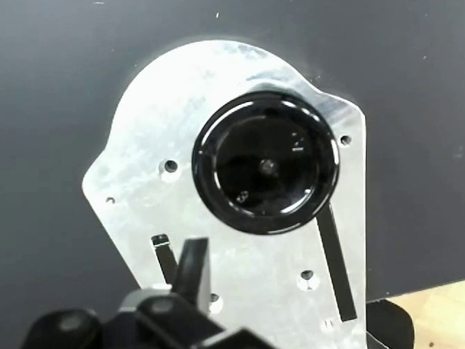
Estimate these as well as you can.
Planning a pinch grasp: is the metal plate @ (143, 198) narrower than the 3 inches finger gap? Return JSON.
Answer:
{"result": false}
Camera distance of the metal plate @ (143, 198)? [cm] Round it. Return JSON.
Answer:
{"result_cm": 35}
